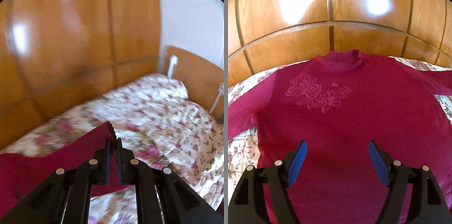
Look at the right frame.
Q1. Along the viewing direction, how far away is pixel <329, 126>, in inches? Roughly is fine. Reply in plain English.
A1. In camera coordinates, pixel <329, 126> has a depth of 7 inches.

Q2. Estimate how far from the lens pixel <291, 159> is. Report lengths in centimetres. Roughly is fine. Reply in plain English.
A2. From the viewpoint of this photo, pixel <291, 159> is 7 centimetres away.

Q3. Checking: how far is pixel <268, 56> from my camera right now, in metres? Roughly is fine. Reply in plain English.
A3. From the viewpoint of this photo, pixel <268, 56> is 0.34 metres away.

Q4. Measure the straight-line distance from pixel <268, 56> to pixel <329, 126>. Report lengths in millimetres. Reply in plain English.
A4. The vector from pixel <268, 56> to pixel <329, 126> has a length of 432 millimetres.

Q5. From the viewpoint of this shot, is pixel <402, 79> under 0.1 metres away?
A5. No

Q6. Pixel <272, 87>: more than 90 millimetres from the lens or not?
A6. Yes

